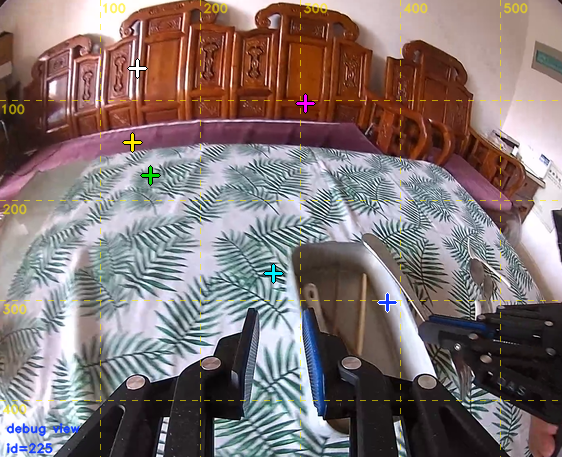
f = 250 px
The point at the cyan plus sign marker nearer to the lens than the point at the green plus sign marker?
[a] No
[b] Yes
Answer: [b]
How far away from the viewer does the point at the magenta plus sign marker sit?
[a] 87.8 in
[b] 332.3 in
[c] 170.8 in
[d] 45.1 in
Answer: [d]
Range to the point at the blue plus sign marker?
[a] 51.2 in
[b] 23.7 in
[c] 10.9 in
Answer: [c]
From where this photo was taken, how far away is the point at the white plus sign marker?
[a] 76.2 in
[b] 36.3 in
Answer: [b]
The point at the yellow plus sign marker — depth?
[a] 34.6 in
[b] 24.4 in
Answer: [a]
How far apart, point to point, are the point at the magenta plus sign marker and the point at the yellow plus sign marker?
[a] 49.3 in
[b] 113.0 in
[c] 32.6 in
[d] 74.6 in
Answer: [c]
